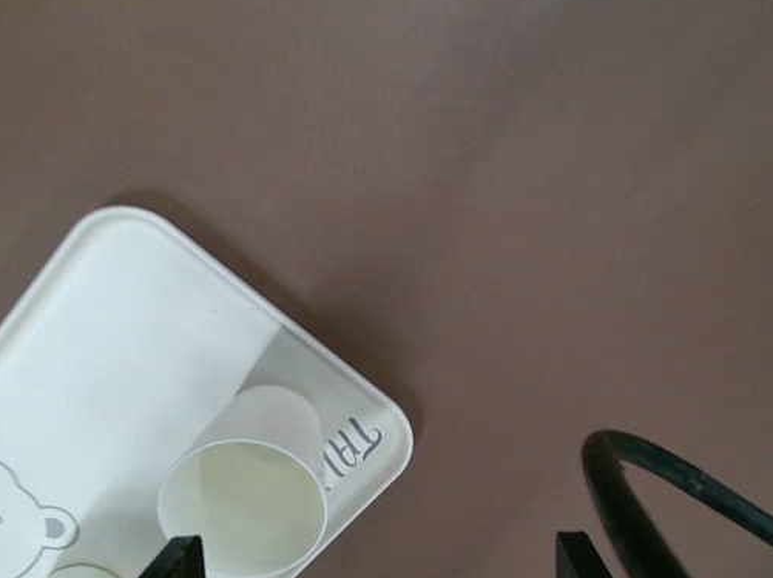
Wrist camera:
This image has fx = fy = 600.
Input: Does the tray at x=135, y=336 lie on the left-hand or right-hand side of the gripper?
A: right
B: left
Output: B
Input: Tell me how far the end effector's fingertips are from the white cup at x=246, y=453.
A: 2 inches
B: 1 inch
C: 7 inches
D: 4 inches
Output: C
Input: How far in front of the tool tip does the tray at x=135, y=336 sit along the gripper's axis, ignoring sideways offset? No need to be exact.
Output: 7 inches.
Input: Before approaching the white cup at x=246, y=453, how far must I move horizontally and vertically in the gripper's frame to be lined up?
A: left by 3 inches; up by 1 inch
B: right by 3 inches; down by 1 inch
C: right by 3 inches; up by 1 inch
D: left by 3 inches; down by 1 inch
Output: D
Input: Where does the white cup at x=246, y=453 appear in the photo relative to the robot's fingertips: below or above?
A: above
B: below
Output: A
